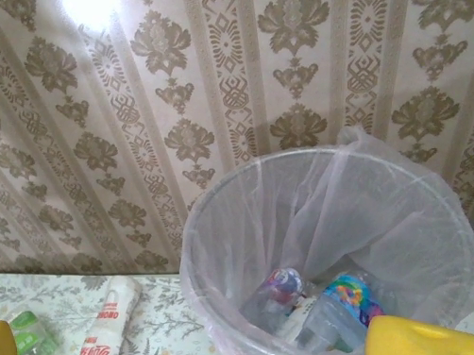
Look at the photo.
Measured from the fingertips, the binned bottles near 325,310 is 16 inches away.
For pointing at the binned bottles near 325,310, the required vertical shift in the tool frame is down.
